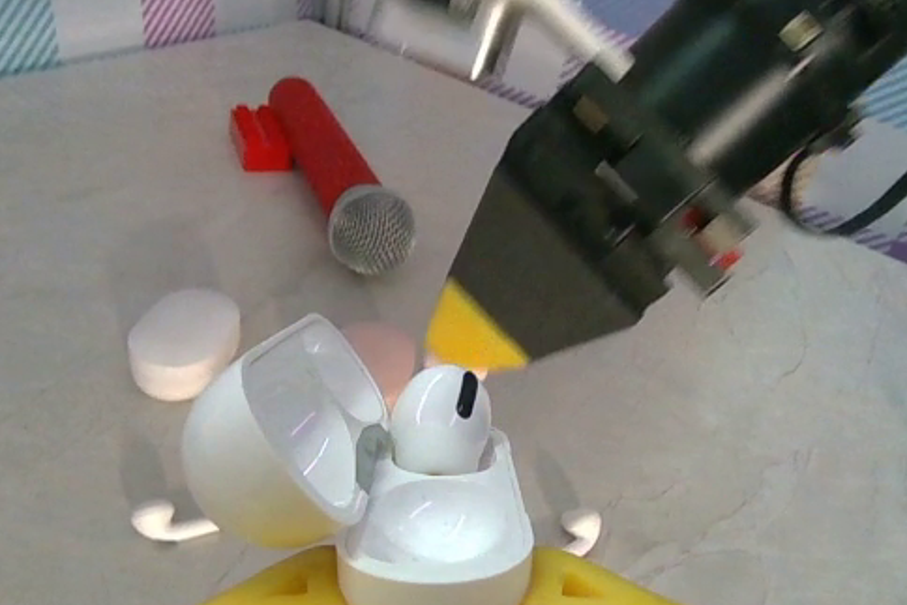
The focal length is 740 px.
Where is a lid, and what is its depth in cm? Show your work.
Position in the image: (315, 401)
Edge pixels: (275, 337), (363, 479)
Size in the image = √((363 − 275)² + (479 − 337)²) = 167 px
Physical size ≈ 1.9 cm
Distance = focal length × physical size ÷ size in the image = 740 × 1.9 ÷ 167 = 8.4 cm
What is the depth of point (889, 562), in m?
0.326
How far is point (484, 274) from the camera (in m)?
0.213
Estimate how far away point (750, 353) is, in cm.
44.2
